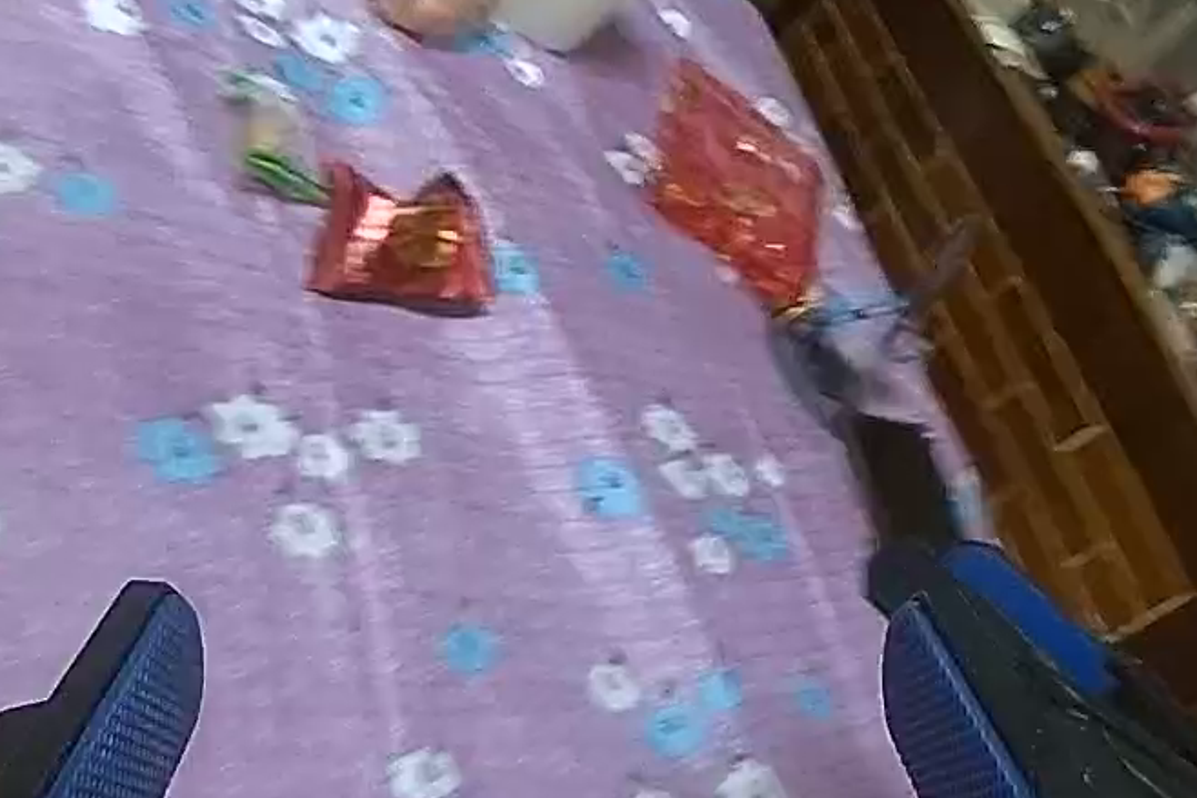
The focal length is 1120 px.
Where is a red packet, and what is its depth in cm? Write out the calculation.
Location: (734, 180)
Edges: (660, 118), (815, 253)
Apparent span = √((815 - 660)² + (253 - 118)²) = 206 px
Physical span ≈ 11.8 cm
Depth = focal length × physical span / apparent span = 1120 × 11.8 / 206 = 64.2 cm
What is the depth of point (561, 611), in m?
0.372
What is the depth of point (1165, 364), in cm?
103.4
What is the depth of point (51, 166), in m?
0.331
